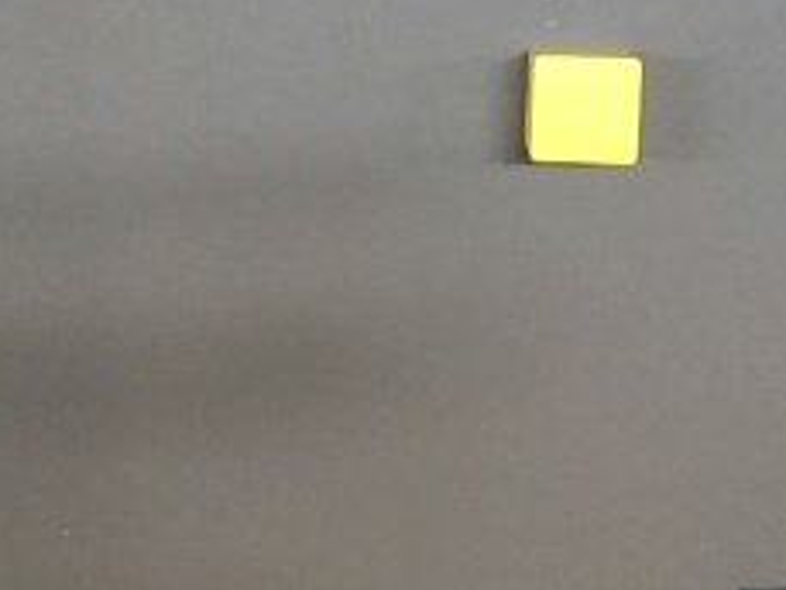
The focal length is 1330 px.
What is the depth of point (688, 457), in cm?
69.2
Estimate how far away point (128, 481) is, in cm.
70.4
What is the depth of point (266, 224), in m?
0.684
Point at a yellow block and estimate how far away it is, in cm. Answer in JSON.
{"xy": [581, 94], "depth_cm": 63.4}
